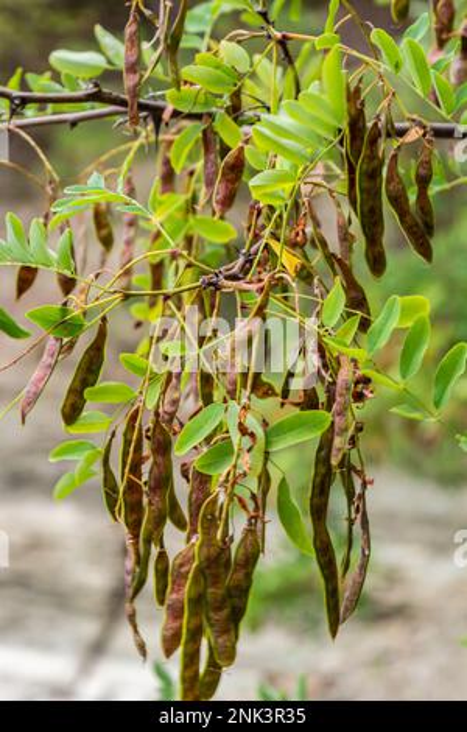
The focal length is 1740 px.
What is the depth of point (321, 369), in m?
0.768
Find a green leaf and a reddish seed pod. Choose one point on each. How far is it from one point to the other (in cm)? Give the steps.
Green leaf: at (293, 519), depth ≈ 79.2 cm
Reddish seed pod: at (41, 376), depth ≈ 81.1 cm
Gap across the image ≈ 13.3 cm
Depth gap = 81.1 − 79.2 = 1.9 cm
Distance = √(gap across the image² + depth gap²) = √(13.3² + 1.9²) = 13.4 cm
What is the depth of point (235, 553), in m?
0.744
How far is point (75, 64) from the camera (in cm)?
106.1
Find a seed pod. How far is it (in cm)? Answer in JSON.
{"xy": [323, 530], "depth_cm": 77.6}
